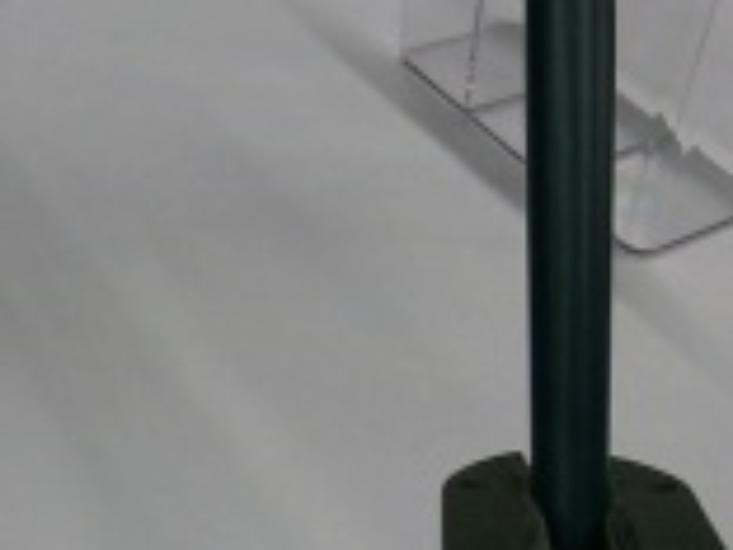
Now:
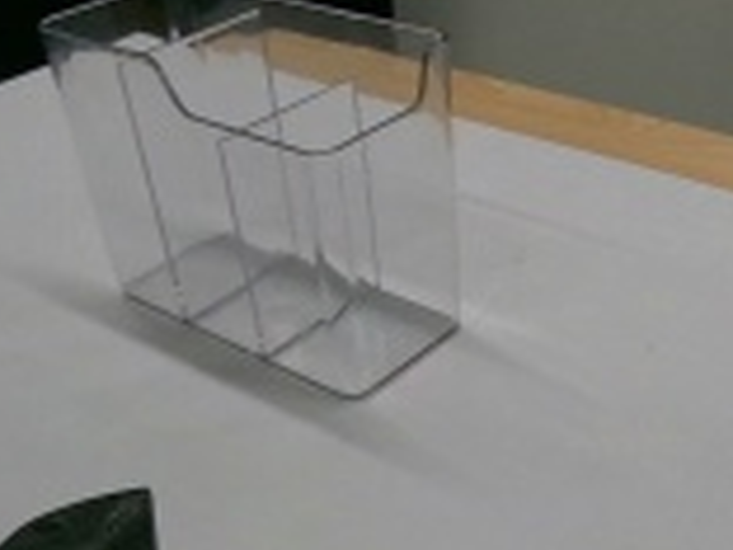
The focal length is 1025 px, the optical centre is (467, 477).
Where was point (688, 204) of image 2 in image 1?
out of view
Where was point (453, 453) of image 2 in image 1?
[731, 347]
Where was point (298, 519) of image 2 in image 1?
hidden
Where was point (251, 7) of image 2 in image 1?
out of view
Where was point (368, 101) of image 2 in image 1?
out of view
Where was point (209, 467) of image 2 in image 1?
[464, 280]
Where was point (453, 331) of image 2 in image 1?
out of view
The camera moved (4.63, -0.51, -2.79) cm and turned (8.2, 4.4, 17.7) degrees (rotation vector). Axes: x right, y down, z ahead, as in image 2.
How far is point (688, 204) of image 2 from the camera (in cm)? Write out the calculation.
In image 1: out of view, so can't triangulate
Depth ~ 42.5 cm
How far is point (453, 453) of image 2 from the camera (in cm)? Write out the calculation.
In image 1: (731, 347)
Lens distortion: small
Corrected for the turn = (731, 347) rotated by (-8.2, -4.4, -17.7) degrees = (619, 433)
Parallax in x = 619 - 453 = 166 px
Pixels from centre = 619 - 467 = 152 px
Depth = (focal length * move right - pixels from centre * move ahead) / parallax = (1025 * 4.63 - 152 * (-2.79)) / 166 = (4745.75 - (-424.08)) / 166 = 5169.83 / 166 = 31.1 cm
